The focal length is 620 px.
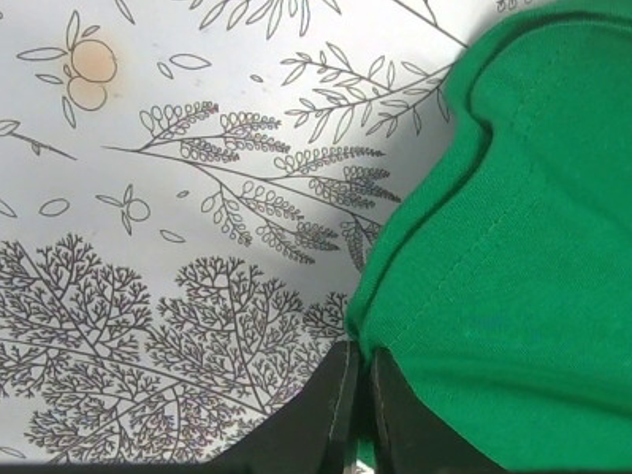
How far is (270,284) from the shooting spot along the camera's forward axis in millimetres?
175

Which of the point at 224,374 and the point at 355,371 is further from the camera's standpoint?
the point at 224,374

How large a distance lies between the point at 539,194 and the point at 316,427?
4.07 inches

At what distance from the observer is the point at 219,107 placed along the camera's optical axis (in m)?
0.160

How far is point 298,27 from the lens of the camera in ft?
0.514

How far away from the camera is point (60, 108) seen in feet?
0.511

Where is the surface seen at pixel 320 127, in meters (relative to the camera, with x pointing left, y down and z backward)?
(-0.002, -0.028, -0.164)

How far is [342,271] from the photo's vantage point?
6.94 inches

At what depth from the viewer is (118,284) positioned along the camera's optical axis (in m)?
0.170

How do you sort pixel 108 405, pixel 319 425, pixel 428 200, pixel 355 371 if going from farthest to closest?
pixel 108 405 > pixel 428 200 > pixel 355 371 > pixel 319 425

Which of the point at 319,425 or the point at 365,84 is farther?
the point at 365,84

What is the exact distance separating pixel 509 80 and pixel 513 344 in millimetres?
72

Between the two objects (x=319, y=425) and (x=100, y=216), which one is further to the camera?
(x=100, y=216)

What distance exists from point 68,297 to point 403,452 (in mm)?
118

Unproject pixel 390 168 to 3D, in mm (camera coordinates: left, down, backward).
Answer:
(-20, -18, -169)

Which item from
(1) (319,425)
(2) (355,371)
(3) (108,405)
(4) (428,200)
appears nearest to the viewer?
(1) (319,425)

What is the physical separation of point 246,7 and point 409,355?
9.8cm

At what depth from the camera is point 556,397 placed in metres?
0.178

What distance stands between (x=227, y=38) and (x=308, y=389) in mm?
90

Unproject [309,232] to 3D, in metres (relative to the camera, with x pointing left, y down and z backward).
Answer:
(0.001, -0.001, -0.172)

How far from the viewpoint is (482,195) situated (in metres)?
0.161

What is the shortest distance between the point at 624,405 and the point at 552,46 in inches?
4.29

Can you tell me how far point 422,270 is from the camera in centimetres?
16.3
